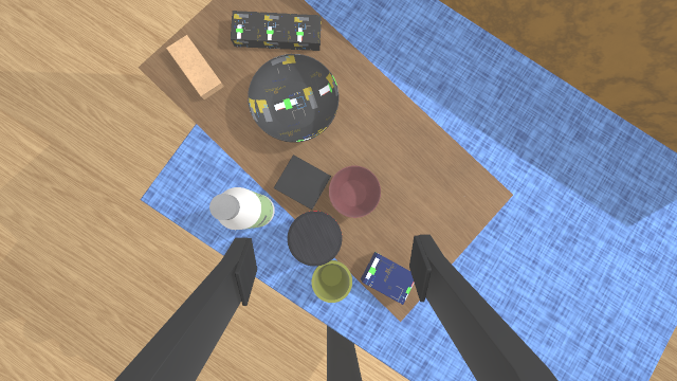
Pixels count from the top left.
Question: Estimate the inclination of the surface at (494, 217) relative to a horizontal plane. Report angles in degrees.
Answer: 2 deg

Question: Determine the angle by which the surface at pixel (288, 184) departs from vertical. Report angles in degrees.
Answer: 90 deg

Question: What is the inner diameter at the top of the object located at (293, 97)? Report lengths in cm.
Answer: 14.6 cm

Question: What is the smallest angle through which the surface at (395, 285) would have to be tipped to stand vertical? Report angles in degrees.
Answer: 90 deg

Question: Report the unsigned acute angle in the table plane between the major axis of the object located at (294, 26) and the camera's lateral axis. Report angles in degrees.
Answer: 2 deg

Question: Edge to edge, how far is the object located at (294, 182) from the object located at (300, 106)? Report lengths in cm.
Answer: 2.0 cm

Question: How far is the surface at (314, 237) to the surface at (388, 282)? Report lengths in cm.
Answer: 16.0 cm

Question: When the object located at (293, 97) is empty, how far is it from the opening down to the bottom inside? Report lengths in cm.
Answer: 3.4 cm

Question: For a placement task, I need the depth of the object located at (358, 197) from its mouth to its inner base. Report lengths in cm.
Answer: 3.2 cm

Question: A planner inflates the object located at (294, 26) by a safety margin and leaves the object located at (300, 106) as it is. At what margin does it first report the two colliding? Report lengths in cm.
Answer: 3.0 cm

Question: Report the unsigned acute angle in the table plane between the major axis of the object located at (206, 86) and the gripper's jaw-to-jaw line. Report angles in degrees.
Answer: 55 deg

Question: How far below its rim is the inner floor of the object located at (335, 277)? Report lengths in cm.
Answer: 5.0 cm

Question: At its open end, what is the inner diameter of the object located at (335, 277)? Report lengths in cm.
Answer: 5.3 cm

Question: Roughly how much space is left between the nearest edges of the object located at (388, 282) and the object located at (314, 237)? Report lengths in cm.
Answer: 6.3 cm

